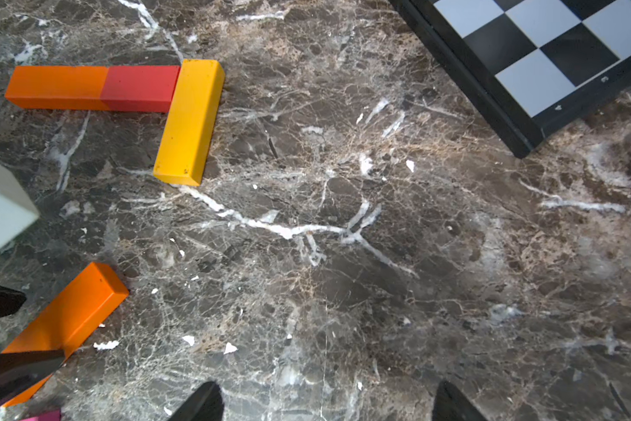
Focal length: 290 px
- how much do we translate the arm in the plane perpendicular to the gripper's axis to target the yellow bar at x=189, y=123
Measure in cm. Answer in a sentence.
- Getting the TCP in line with the yellow bar at x=189, y=123 takes 10.0 cm left and 6.0 cm up.
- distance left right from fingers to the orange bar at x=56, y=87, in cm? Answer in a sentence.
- The horizontal offset in the image from the tool tip to the orange bar at x=56, y=87 is 21.7 cm left.
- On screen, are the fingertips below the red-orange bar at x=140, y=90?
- Yes.
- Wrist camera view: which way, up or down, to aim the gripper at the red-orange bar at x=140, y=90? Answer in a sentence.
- Seen from the hand camera, aiming at the red-orange bar at x=140, y=90 calls for a shift up.
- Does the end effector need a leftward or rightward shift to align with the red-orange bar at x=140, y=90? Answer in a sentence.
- With the gripper as reference, the red-orange bar at x=140, y=90 sits to the left.
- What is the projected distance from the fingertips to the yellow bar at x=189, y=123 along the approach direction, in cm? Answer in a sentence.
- Only counting the approach direction, the yellow bar at x=189, y=123 is forward of the fingertip plane by 15.5 cm.
